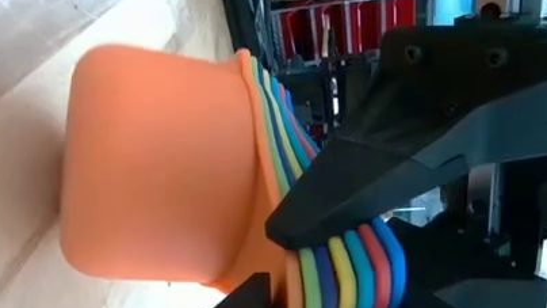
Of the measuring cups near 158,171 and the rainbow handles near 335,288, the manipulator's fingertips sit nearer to the rainbow handles.
